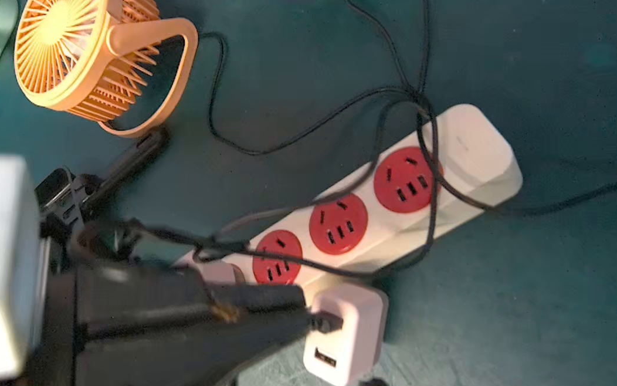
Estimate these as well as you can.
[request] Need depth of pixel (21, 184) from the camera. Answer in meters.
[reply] 0.070 meters
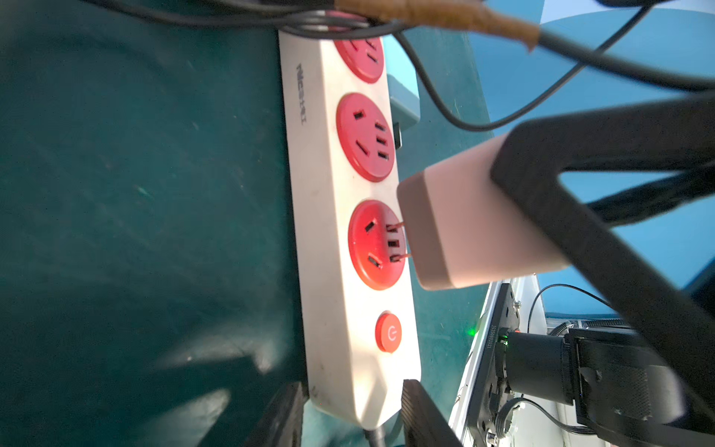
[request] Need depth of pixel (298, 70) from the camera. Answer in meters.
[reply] 0.111 meters
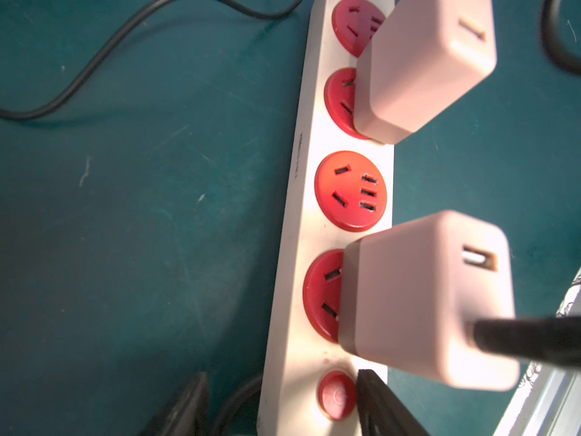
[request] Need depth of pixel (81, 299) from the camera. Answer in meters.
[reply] 0.098 meters
